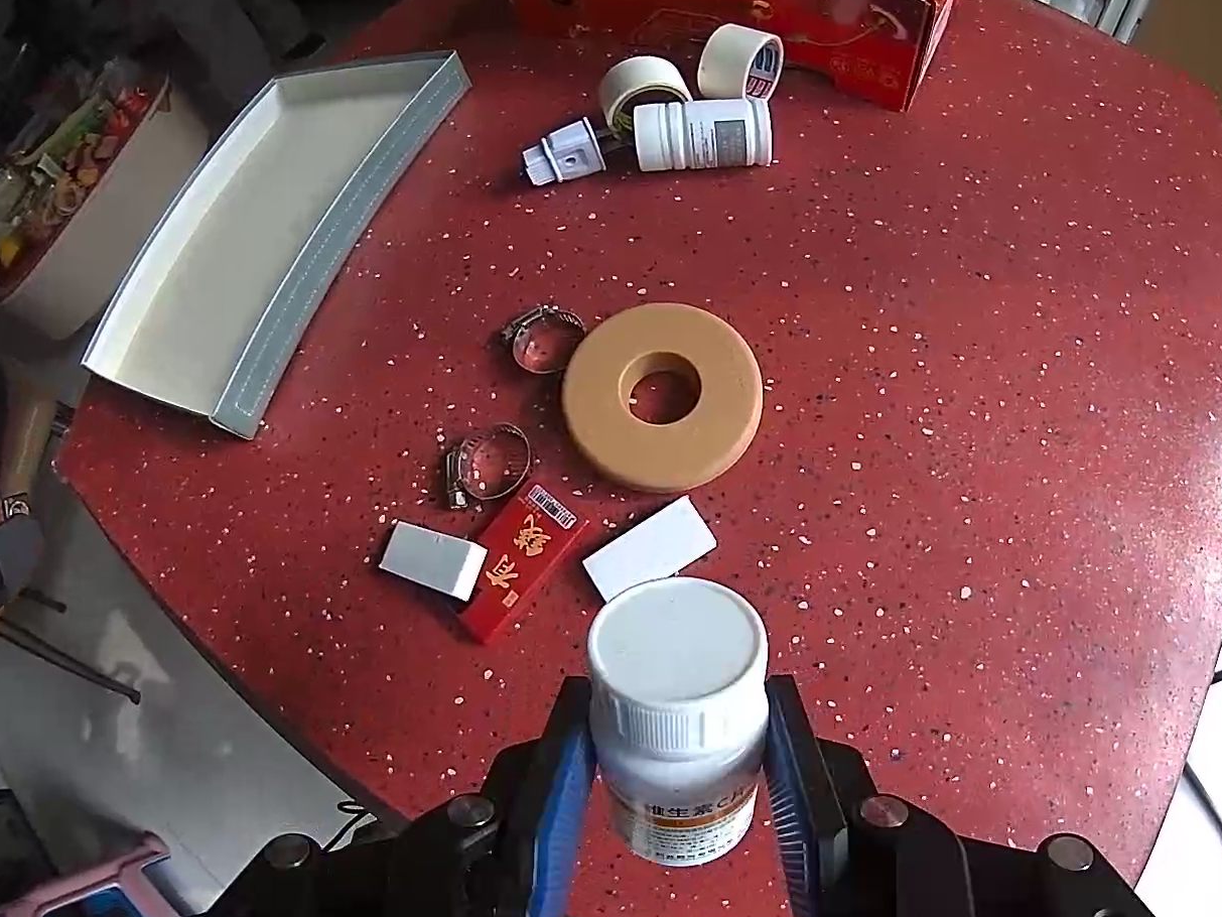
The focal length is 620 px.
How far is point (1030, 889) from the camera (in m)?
0.058
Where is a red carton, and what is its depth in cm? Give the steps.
Position in the image: (530, 538)
Endpoints: (461, 623), (558, 502)
Apparent size = √((558 - 461)² + (623 - 502)²) = 155 px
Actual size ≈ 6.5 cm
Depth = focal length × actual size / apparent size = 620 × 6.5 / 155 = 26.0 cm
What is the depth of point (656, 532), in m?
0.250
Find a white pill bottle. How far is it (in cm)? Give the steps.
Position in the image: (675, 652)
Endpoints: (590, 723), (767, 720)
Apparent size = √((767 - 590)² + (723 - 720)²) = 177 px
Actual size ≈ 2.9 cm
Depth = focal length × actual size / apparent size = 620 × 2.9 / 177 = 10.2 cm
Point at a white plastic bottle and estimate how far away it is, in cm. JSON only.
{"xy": [703, 133], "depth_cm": 26.7}
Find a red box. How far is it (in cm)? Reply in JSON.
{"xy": [888, 51], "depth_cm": 26.0}
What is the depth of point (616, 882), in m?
0.228
